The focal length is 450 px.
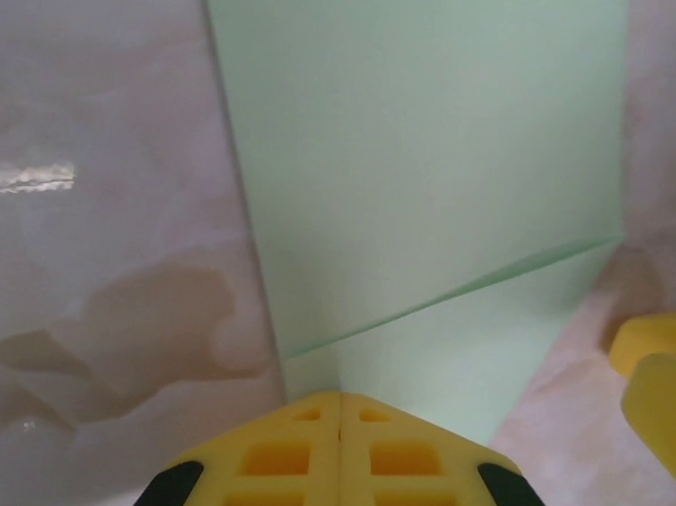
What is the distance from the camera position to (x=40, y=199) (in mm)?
70

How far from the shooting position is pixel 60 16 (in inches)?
2.57

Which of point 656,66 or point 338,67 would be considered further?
point 656,66

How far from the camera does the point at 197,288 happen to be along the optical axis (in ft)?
0.272

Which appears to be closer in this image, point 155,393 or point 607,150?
point 155,393

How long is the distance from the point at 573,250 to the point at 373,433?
0.076m

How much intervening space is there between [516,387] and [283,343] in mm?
68

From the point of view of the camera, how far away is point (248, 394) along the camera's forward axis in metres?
0.092

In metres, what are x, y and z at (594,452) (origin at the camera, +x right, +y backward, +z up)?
(0.082, -0.140, -0.064)

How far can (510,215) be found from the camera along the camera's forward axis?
0.105 m

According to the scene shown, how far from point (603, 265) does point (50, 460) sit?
0.136 meters

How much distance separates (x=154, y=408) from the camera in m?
0.086

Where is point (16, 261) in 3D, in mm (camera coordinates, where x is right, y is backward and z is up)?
(-52, -71, -1)

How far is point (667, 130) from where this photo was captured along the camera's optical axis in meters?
0.117

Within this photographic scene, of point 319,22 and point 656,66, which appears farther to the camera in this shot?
point 656,66

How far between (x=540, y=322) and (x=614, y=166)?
0.145 ft

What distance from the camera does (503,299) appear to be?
0.361 feet

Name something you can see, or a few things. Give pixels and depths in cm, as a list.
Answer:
- paper plane (435,171): 9.4 cm
